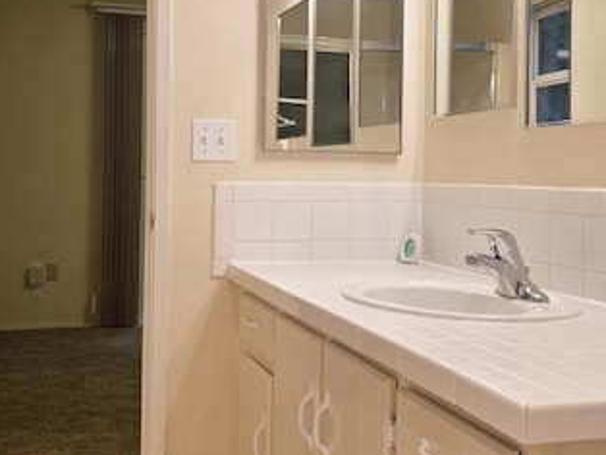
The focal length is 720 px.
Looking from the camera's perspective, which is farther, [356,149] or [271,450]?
[356,149]

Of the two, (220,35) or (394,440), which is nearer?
(394,440)

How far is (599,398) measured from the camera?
79 cm

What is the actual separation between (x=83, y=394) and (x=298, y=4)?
7.66 ft

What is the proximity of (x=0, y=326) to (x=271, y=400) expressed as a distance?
3.84m

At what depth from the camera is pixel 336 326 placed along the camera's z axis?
1230 millimetres

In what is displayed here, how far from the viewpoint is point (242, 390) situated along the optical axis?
193 cm

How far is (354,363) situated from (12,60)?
4414 mm

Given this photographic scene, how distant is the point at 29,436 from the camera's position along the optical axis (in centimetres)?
292

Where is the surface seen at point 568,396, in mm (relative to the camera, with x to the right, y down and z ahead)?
(273, 173, 791)

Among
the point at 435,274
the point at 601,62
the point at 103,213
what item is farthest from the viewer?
the point at 103,213

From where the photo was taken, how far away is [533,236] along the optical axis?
1626mm

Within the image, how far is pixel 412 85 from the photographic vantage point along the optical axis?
6.89 feet

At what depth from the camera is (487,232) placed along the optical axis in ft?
4.89

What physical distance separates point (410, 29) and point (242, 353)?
104cm

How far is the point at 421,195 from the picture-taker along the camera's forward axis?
6.95 ft

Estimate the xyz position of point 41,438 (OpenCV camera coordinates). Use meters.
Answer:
(-1.06, 0.85, 2.90)

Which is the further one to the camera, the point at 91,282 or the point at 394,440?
the point at 91,282

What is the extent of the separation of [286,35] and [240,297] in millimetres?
737

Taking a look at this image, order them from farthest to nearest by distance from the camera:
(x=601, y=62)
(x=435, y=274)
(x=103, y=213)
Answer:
1. (x=103, y=213)
2. (x=435, y=274)
3. (x=601, y=62)

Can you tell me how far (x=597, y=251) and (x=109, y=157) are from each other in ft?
13.6

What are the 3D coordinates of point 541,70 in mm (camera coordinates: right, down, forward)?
(527, -353, 1632)

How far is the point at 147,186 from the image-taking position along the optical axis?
1.93 m
